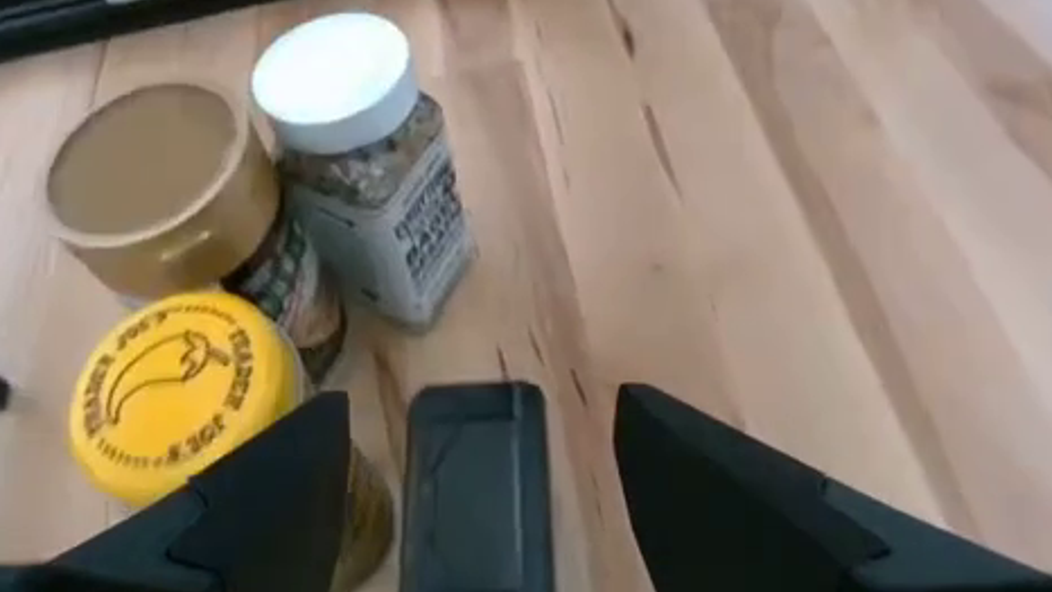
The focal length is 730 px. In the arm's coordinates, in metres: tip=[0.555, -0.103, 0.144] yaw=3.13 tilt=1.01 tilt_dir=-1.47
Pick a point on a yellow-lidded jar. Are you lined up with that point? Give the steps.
Yellow-lidded jar: at (186, 398)
Where the gripper would land if lowered vertically: (521, 533)
Gap right in the picture ≈ -0.064 m
Gap up in the picture ≈ 0.021 m
Picture right, in the arm's axes = (cos(yaw), sin(yaw)) = (cos(3.13), sin(3.13)) = (-1.000, 0.012)
Picture up, in the arm's axes = (-sin(yaw), cos(yaw)) = (-0.012, -1.000)
Move = gap right × picture right + gap up × picture up = -0.064 × (-1.000, 0.012) + 0.021 × (-0.012, -1.000) = (0.064, -0.022) m
Target = tip + move = (0.555, -0.103) + (0.064, -0.022) = (0.619, -0.125) m
Length of the move = √(0.064² + (-0.022)²) = 0.068 m
Lined up (within 0.02 m)? 0.068 ≥ 0.02, so no
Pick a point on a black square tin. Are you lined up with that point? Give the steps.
Black square tin: at (475, 523)
Where the gripper would land if lowered vertically: (521, 533)
Gap right in the picture ≈ -0.009 m
Gap up in the picture ≈ 0.003 m
Picture right, in the arm's axes = (cos(yaw), sin(yaw)) = (cos(3.13), sin(3.13)) = (-1.000, 0.012)
Picture up, in the arm's axes = (-sin(yaw), cos(yaw)) = (-0.012, -1.000)
Move = gap right × picture right + gap up × picture up = -0.009 × (-1.000, 0.012) + 0.003 × (-0.012, -1.000) = (0.009, -0.003) m
Target = tip + move = (0.555, -0.103) + (0.009, -0.003) = (0.564, -0.106) m
Length of the move = √(0.009² + (-0.003)²) = 0.009 m
Lined up (within 0.02 m)? 0.009 < 0.02, so yes
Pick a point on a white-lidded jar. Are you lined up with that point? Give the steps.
White-lidded jar: at (355, 136)
Where the gripper would land if lowered vertically: (521, 533)
Gap right in the picture ≈ -0.034 m
Gap up in the picture ≈ 0.100 m
Picture right, in the arm's axes = (cos(yaw), sin(yaw)) = (cos(3.13), sin(3.13)) = (-1.000, 0.012)
Picture up, in the arm's axes = (-sin(yaw), cos(yaw)) = (-0.012, -1.000)
Move = gap right × picture right + gap up × picture up = -0.034 × (-1.000, 0.012) + 0.100 × (-0.012, -1.000) = (0.033, -0.100) m
Target = tip + move = (0.555, -0.103) + (0.033, -0.100) = (0.588, -0.203) m
Length of the move = √(0.033² + (-0.100)²) = 0.105 m
Lined up (within 0.02 m)? 0.105 ≥ 0.02, so no
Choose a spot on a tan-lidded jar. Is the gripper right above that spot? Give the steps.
Tan-lidded jar: at (161, 184)
Where the gripper would land if lowered vertically: (521, 533)
Gap right in the picture ≈ -0.083 m
Gap up in the picture ≈ 0.083 m
Picture right, in the arm's axes = (cos(yaw), sin(yaw)) = (cos(3.13), sin(3.13)) = (-1.000, 0.012)
Picture up, in the arm's axes = (-sin(yaw), cos(yaw)) = (-0.012, -1.000)
Move = gap right × picture right + gap up × picture up = -0.083 × (-1.000, 0.012) + 0.083 × (-0.012, -1.000) = (0.082, -0.084) m
Target = tip + move = (0.555, -0.103) + (0.082, -0.084) = (0.637, -0.187) m
Length of the move = √(0.082² + (-0.084)²) = 0.117 m
Lined up (within 0.02 m)? 0.117 ≥ 0.02, so no
